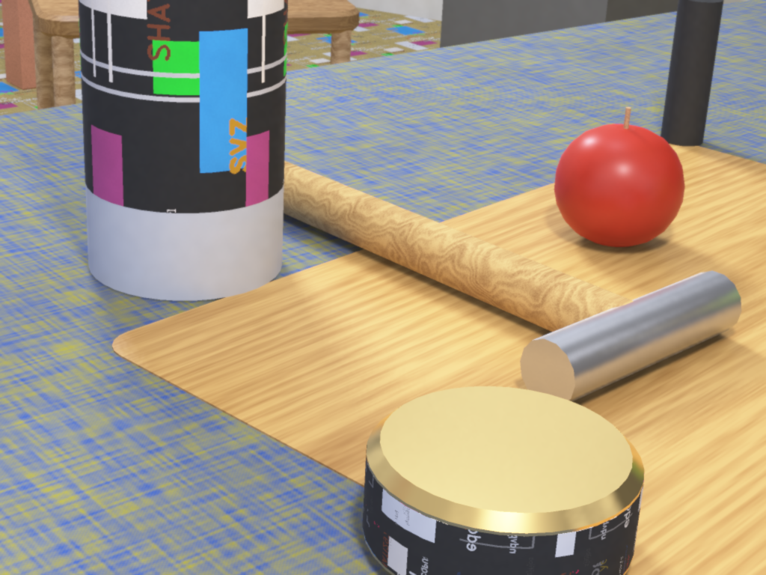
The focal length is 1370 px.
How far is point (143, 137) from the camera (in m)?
0.564
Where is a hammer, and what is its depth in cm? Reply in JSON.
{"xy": [527, 290], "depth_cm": 57.3}
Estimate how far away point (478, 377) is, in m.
0.538
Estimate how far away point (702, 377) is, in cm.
54.8
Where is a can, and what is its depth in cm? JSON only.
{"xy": [500, 487], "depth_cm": 39.6}
